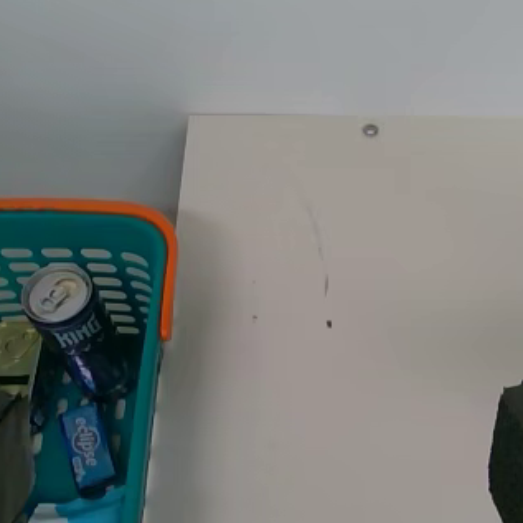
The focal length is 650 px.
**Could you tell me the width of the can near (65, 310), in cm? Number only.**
5.0

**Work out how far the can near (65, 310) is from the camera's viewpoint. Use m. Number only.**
0.491

